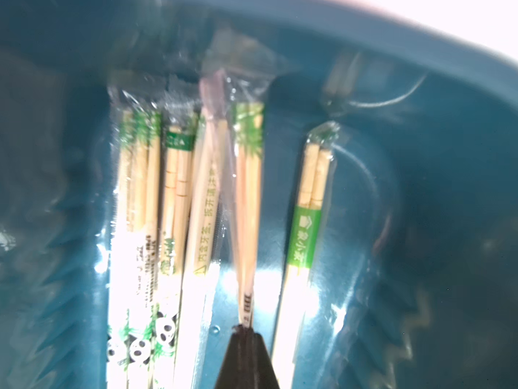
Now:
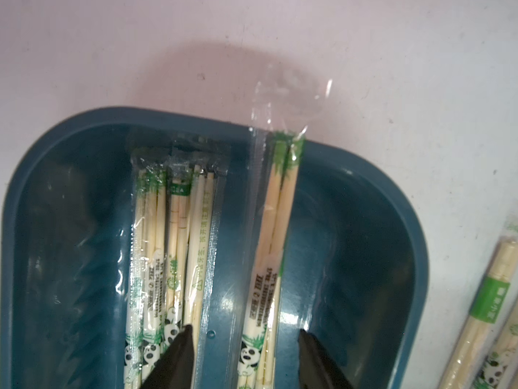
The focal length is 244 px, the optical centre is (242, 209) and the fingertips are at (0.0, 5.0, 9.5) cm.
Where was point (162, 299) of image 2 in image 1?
[153, 287]
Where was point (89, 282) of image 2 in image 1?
[61, 259]
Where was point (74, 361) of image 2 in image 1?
[47, 352]
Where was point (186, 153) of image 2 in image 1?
[190, 86]
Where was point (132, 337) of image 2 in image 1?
[116, 330]
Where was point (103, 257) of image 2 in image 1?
[77, 227]
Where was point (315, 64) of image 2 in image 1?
out of view
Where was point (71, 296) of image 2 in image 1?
[39, 274]
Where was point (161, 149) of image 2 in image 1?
[154, 78]
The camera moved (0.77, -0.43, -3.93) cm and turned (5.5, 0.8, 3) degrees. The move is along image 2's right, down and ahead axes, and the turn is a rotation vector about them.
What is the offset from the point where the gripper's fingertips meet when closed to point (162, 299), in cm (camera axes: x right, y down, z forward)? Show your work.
Same point in image 1: (153, 287)
Lens distortion: small
With the camera's turn undone = (153, 287) rotated by (-5.5, -0.8, -3) degrees = (151, 319)
Parallax in y = 319 - 299 = 20 px
Pixels from centre = 319 - 209 = 110 px
Depth = (focal length · move down - pixels from centre · move ahead) / parallax = (244 · (-0.43) - 110 · (-3.93)) / 20 = (-104.92 - (-432.3)) / 20 = 327.38 / 20 = 16.4 cm
Right of the camera ≈ -5.4 cm
Down from the camera ≈ 5.7 cm
Offset = (right, down, depth) - fingertips = (-5.4, 5.7, 16.4) - (0.0, 5.0, 9.5) = (-5.4, 0.7, 6.9) cm
Would the fingertips close on that exact spot? no
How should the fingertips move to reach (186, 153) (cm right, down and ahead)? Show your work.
Same point in image 1: (190, 86)
Lens distortion: small
With the camera's turn undone = (190, 86) rotated by (-5.5, -0.8, -3) degrees = (183, 117)
Parallax in y = 117 - 153 = -36 px
Pixels from centre = 117 - 209 = -92 px
Depth = (focal length · move down - pixels from centre · move ahead) / parallax = (244 · (-0.43) - (-92) · (-3.93)) / (-36) = (-104.92 - 361.56) / (-36) = -466.48 / (-36) = 13.0 cm
Right of the camera ≈ -3.0 cm
Down from the camera ≈ -2.8 cm
Offset = (right, down, depth) - fingertips = (-3.0, -2.8, 13.0) - (0.0, 5.0, 9.5) = (-3.0, -7.8, 3.5) cm
Would the fingertips close on that exact spot? no
